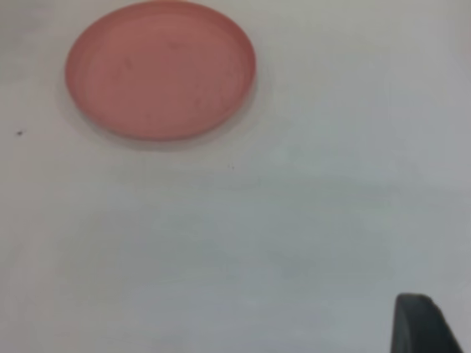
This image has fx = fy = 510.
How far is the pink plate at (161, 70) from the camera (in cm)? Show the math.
Actual size ≈ 20.5 cm
Edge pixels: (65, 71), (255, 71)
Apparent size = 255 - 65 = 190 px
Distance from the camera = focal length · actual size / apparent size = 510 · 20.5 / 190 = 55.0 cm
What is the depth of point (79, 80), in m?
0.553
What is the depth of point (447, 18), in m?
0.643
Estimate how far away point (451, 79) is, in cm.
58.9
